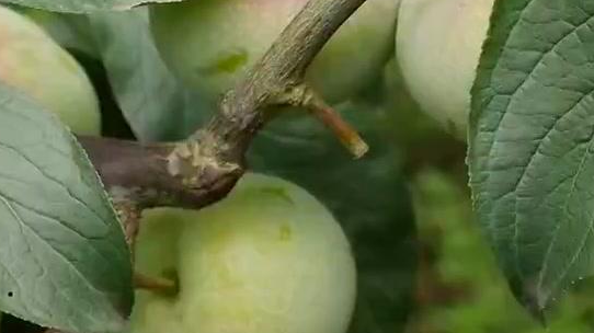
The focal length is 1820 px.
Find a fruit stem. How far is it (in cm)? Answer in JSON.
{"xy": [324, 116], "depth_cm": 28.1}
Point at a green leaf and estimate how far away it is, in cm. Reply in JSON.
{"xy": [593, 87], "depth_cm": 26.7}
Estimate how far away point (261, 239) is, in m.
0.295
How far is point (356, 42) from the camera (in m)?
0.297
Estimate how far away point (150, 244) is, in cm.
30.6
